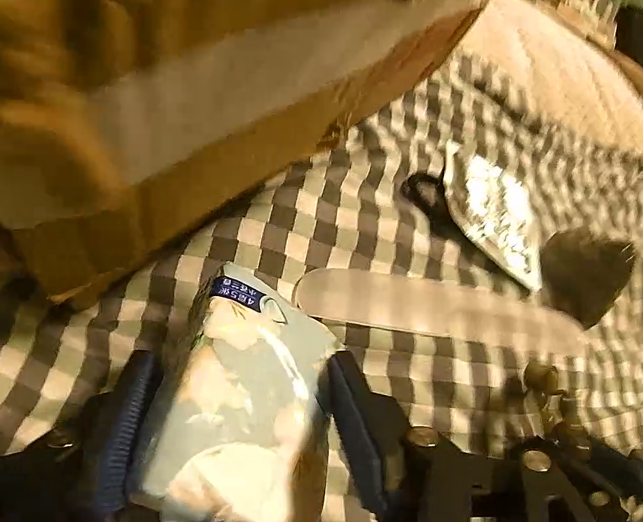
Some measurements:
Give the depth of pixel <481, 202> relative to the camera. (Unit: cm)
20.2 centimeters
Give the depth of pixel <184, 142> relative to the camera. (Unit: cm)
7.3 centimeters
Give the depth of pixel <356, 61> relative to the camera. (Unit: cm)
10.2 centimeters
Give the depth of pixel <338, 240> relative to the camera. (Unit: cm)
16.3 centimeters
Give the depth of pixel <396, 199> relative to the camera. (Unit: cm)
18.7 centimeters
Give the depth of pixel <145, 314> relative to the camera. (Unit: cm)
12.8 centimeters
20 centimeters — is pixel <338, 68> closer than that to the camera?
Yep
